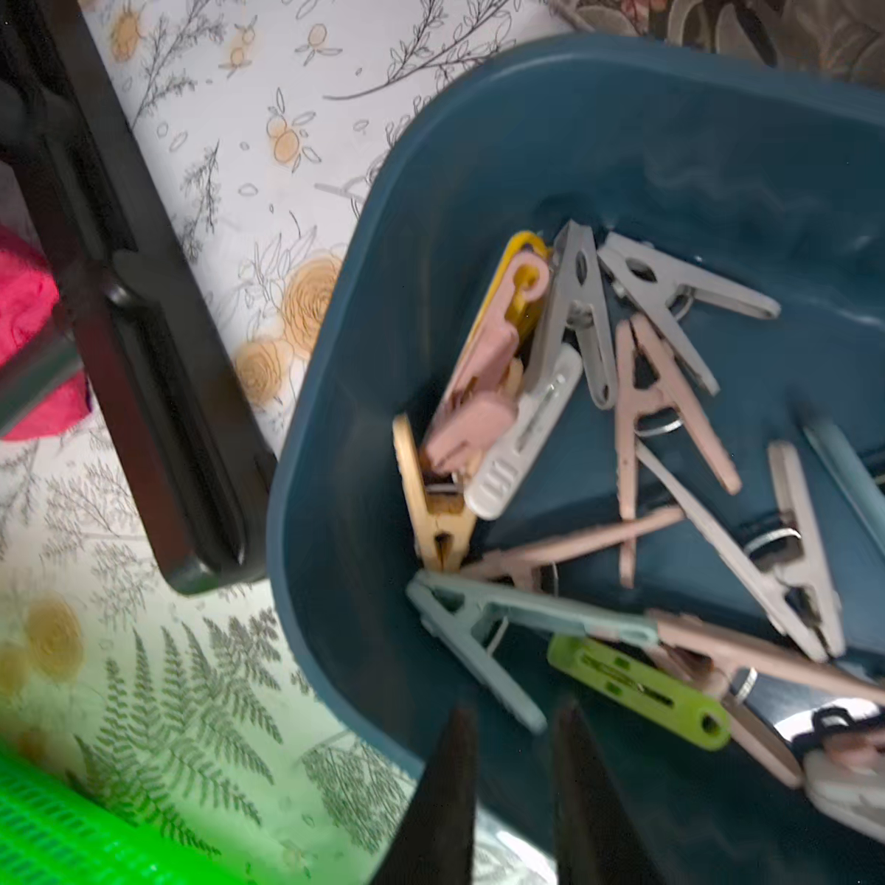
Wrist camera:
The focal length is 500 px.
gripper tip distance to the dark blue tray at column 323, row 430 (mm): 83
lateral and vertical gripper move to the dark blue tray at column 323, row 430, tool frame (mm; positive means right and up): -51, 32
